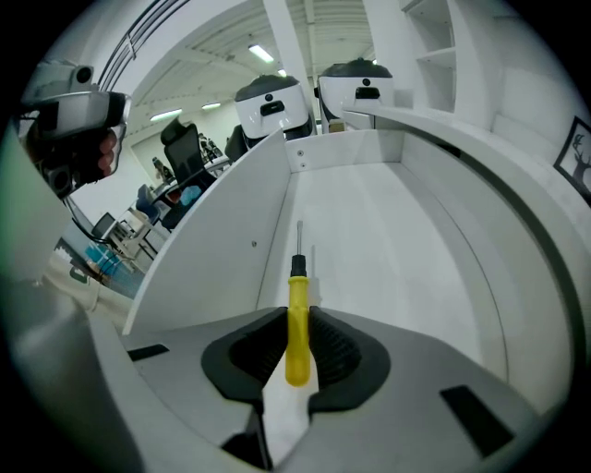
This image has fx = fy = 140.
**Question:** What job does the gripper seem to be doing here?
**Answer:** It seems to be putting a screwdriver into a drawer or taking it out.

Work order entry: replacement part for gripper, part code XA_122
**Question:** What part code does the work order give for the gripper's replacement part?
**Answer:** XA_122

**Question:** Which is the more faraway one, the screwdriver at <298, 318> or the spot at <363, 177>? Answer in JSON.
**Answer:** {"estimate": "spot at <363, 177>"}

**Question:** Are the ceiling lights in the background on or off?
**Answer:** Switched on

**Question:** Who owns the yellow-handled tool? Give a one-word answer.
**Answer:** Unknown

